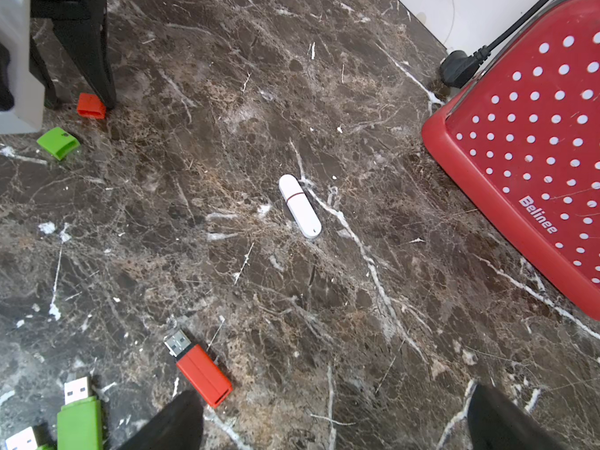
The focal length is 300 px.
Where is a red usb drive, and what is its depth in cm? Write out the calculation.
Position in the image: (195, 364)
Edges: (170, 336), (224, 398)
Size in the image = sqrt((224 - 170)^2 + (398 - 336)^2) = 82 px
Physical size ≈ 5.4 cm
Distance from the camera = focal length * physical size / size in the image = 300 * 5.4 / 82 = 19.8 cm
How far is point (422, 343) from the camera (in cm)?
26.5
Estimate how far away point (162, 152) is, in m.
0.252
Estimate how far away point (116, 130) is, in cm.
24.6
